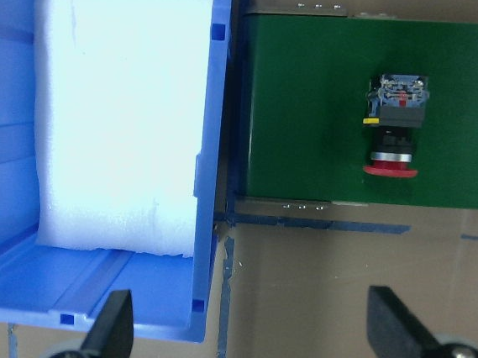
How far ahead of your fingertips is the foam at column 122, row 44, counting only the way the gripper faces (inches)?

8.4 in

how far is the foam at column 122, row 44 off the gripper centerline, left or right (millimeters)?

left: 101 mm

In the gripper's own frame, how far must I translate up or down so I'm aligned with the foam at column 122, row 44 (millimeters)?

up: 138 mm

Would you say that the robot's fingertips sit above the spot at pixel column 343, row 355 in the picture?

yes

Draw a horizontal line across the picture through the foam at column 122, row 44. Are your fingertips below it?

yes

